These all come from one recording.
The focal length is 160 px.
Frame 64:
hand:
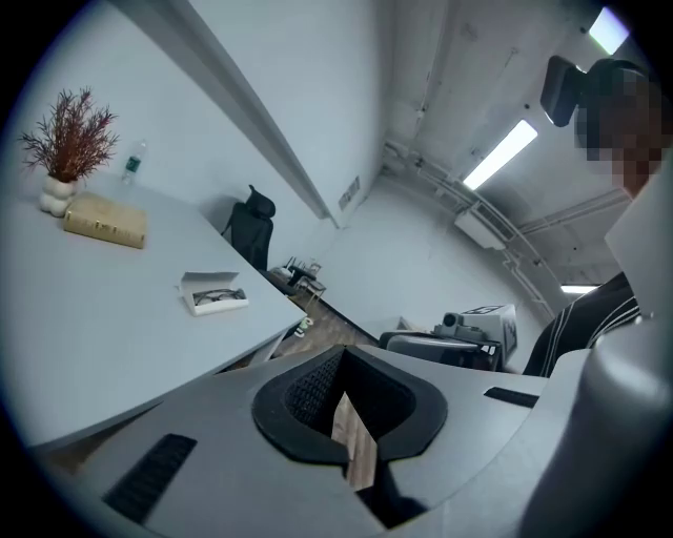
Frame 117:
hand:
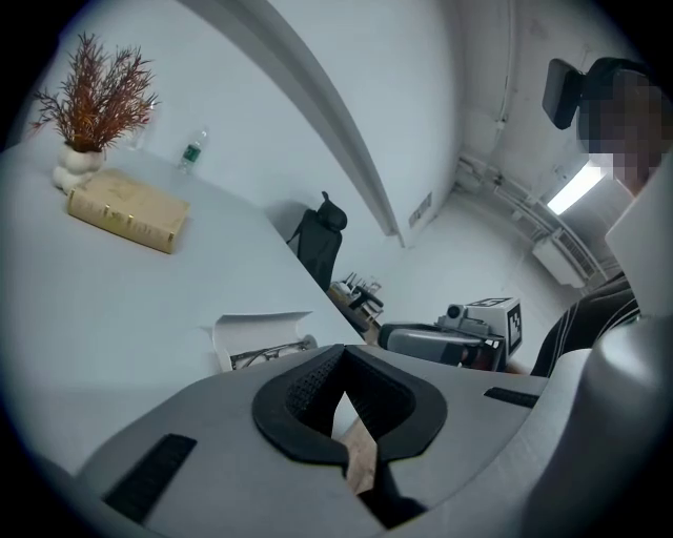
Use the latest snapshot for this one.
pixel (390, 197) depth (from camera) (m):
1.39
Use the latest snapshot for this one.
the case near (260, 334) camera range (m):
0.23
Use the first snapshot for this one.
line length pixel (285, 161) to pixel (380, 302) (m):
2.63
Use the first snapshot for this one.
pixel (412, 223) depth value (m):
2.87
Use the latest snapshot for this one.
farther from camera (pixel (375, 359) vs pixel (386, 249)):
pixel (386, 249)
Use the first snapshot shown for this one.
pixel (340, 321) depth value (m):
2.90
